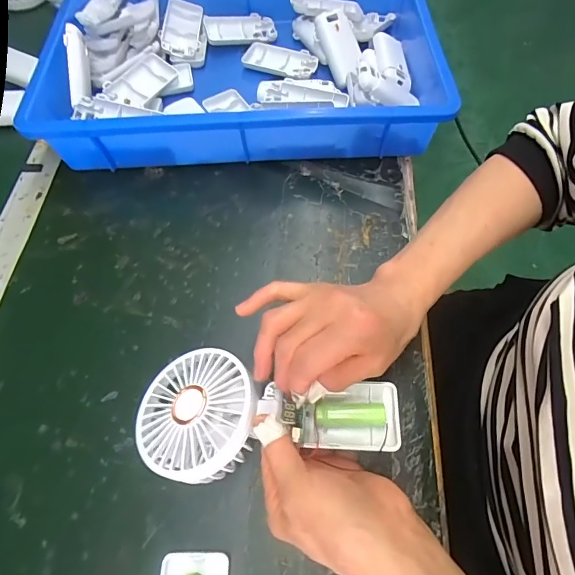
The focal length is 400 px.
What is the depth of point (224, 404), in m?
0.26
